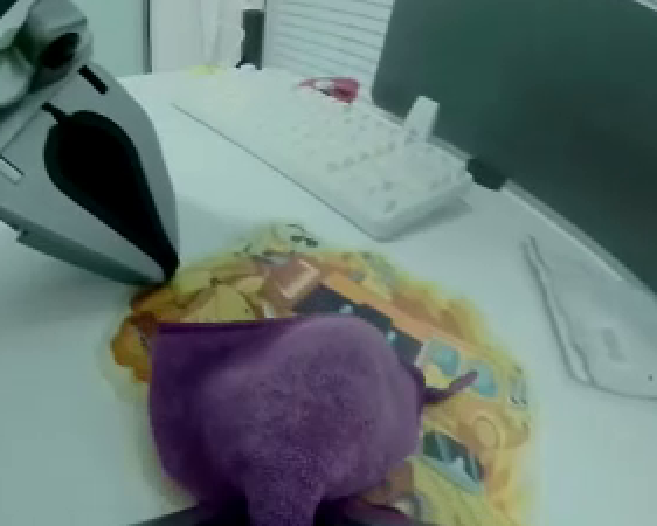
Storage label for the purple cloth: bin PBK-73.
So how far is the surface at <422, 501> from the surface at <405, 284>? About 14.1 centimetres.
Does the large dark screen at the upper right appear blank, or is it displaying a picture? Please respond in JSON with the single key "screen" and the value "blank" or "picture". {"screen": "blank"}
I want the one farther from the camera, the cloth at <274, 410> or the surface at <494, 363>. The surface at <494, 363>.
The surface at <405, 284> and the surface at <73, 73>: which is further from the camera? The surface at <405, 284>.
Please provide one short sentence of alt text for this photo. A purple cloth rests over a colourful cartoon design on a white desk, with a white keyboard and a robotic arm nearby.
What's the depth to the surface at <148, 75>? About 55.6 centimetres.
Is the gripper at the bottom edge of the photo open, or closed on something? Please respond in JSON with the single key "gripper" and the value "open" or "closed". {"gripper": "closed"}
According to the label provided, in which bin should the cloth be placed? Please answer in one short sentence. The cloth should be placed in bin PBK-73.
